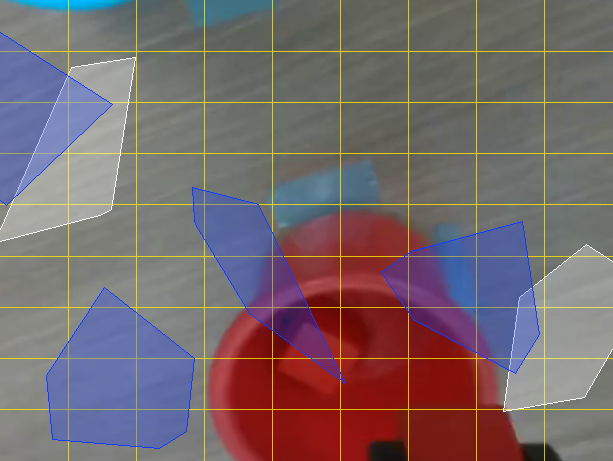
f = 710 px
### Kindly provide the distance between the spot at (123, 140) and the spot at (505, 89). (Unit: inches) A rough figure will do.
~6 inches

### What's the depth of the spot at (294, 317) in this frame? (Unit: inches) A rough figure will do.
~11 inches

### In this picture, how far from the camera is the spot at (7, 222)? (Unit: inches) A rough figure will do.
~12 inches

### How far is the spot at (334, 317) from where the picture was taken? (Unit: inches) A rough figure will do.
~11 inches

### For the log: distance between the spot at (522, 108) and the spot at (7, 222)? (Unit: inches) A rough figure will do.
~8 inches

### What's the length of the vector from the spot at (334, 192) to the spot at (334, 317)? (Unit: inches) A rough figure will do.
~2 inches

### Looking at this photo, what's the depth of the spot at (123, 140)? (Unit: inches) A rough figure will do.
~11 inches

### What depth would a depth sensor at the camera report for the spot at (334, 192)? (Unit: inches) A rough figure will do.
~11 inches

